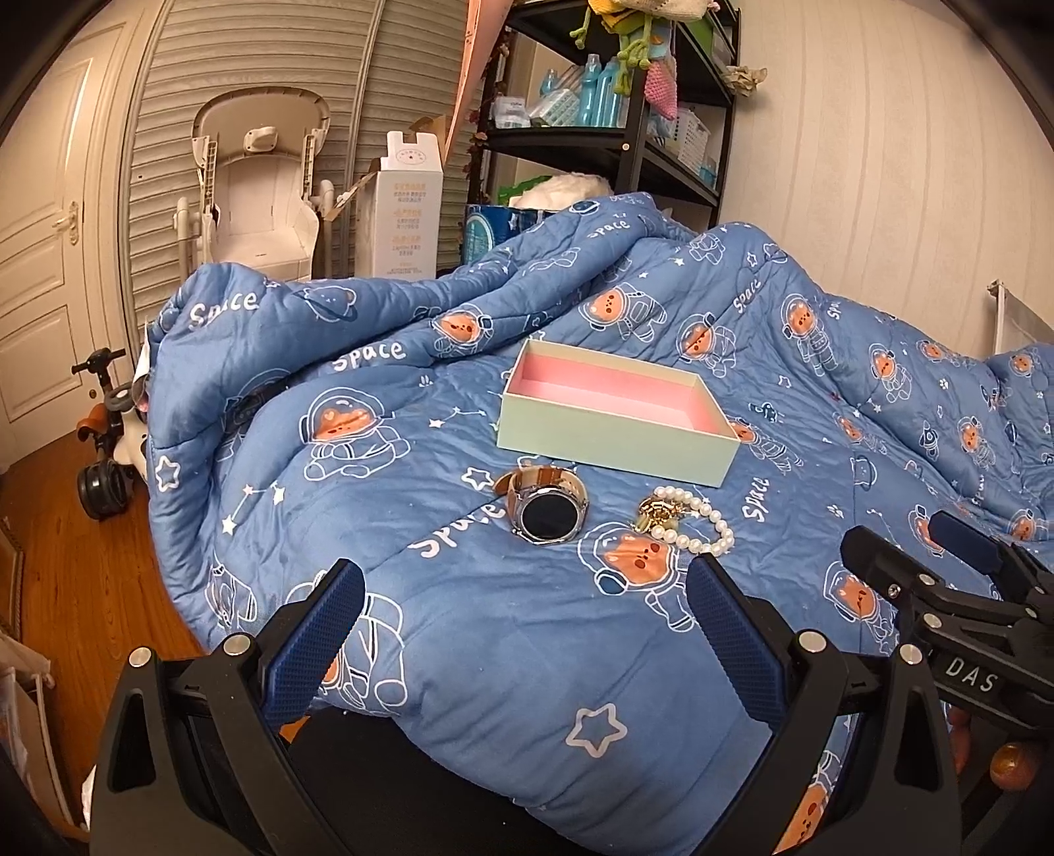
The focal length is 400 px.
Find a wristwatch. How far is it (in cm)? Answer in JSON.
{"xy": [547, 500], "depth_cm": 24.4}
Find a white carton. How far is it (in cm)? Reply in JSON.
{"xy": [400, 197], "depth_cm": 55.9}
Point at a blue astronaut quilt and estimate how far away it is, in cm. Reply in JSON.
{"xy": [323, 423], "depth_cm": 29.2}
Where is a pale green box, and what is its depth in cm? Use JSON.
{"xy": [558, 388], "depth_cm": 44.7}
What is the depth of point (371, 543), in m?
0.214
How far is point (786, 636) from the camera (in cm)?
6.5
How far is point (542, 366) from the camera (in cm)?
44.4
